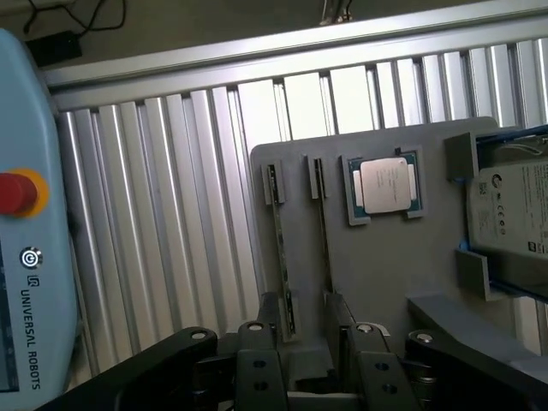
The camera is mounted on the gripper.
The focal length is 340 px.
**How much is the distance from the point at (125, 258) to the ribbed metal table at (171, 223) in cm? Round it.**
5 centimeters

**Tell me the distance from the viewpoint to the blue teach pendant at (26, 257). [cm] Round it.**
25 centimeters

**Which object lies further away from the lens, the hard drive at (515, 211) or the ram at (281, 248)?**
the ram

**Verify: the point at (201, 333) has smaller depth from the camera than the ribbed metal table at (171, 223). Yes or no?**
yes

